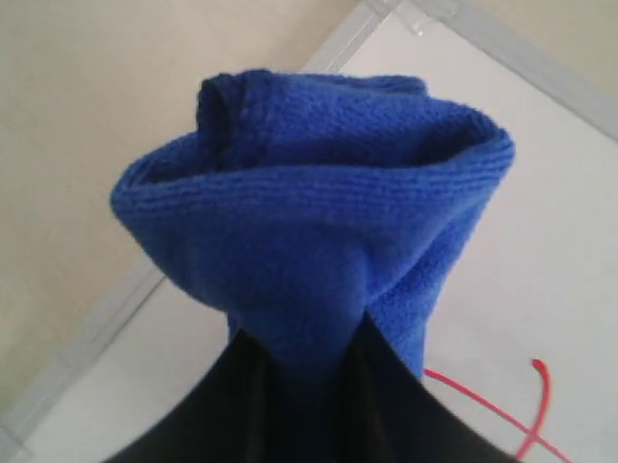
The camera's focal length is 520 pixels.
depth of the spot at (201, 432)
0.072 meters
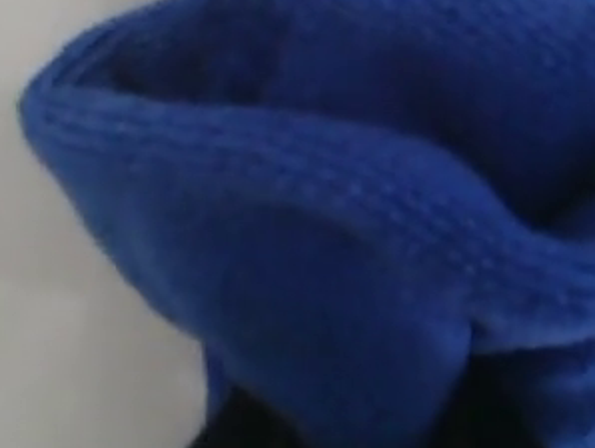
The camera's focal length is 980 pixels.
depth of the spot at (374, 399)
0.087 meters
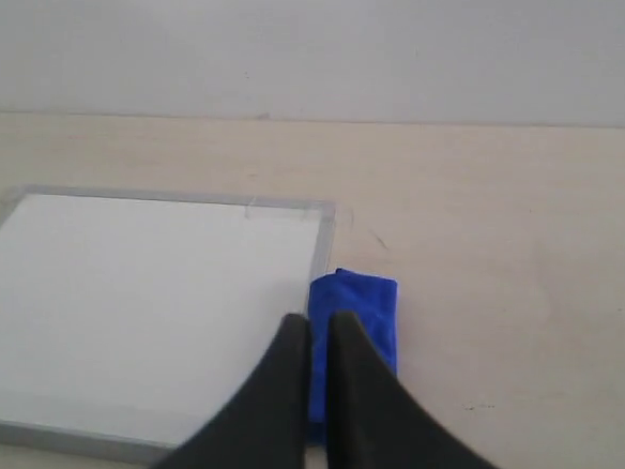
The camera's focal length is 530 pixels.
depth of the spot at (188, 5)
0.643 meters
